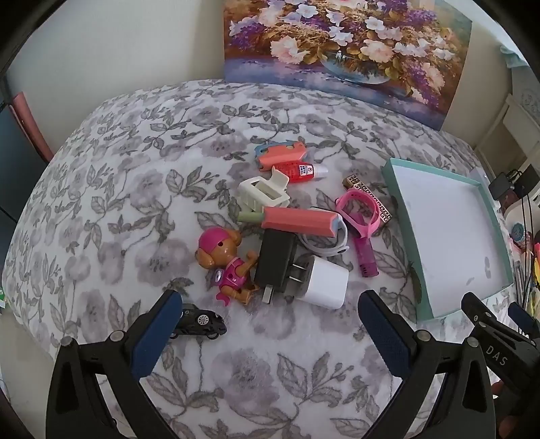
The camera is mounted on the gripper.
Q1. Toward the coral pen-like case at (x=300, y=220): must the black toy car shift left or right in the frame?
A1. right

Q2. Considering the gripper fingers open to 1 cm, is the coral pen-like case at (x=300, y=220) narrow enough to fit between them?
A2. no

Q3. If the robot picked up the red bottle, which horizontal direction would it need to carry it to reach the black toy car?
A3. left

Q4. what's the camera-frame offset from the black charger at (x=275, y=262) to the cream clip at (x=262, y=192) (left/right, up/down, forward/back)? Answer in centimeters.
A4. left: 1.3 cm, up: 6.9 cm, forward: 4.2 cm

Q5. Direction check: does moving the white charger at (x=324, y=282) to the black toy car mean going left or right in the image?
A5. left

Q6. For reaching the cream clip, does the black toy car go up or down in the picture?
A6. up

